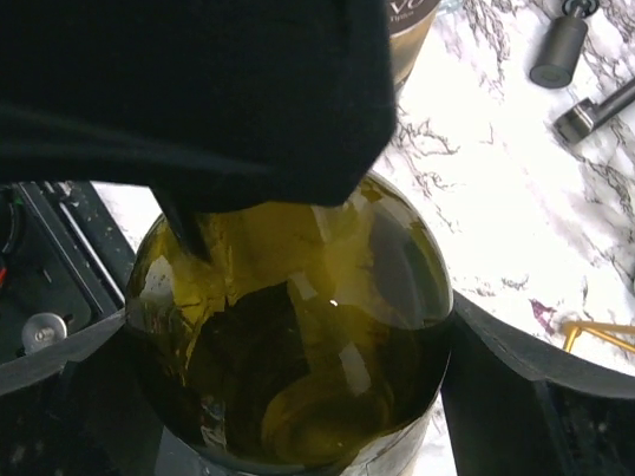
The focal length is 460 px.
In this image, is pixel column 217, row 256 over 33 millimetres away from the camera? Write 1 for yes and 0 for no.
1
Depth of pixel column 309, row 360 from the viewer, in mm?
roughly 87 millimetres
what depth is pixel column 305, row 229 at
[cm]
roughly 8.2 centimetres
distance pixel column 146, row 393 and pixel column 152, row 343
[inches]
roughly 0.7 inches
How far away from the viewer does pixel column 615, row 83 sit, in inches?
roughly 12.7 inches
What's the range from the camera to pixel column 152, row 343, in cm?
roughly 9.6 centimetres
